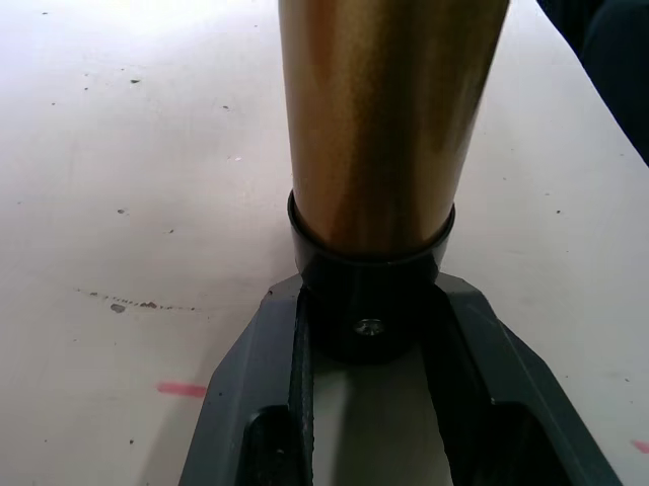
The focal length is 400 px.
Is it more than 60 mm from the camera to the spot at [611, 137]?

yes

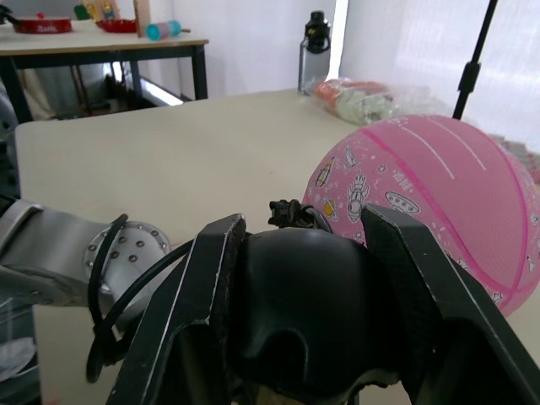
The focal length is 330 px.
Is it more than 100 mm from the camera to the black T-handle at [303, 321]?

no

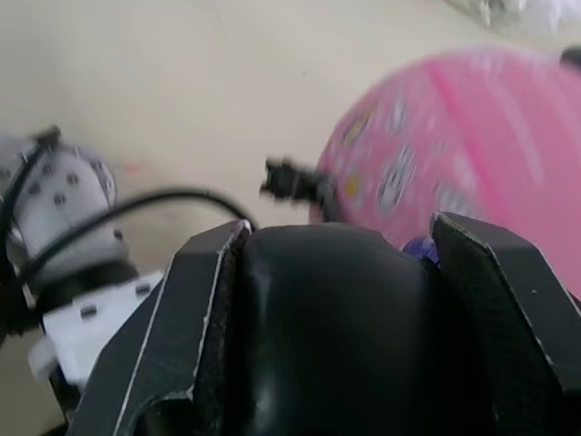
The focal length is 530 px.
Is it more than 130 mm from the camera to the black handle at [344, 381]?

no

